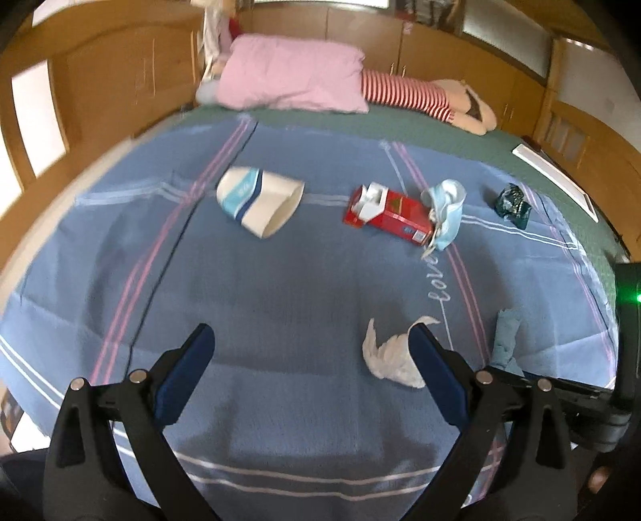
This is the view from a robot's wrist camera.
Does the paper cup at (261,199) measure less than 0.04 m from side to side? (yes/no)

no

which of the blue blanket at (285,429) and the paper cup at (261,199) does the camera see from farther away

the paper cup

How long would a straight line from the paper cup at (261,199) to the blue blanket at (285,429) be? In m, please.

0.224 m

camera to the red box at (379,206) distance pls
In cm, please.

26.6 cm

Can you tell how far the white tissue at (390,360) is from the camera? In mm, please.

156 mm

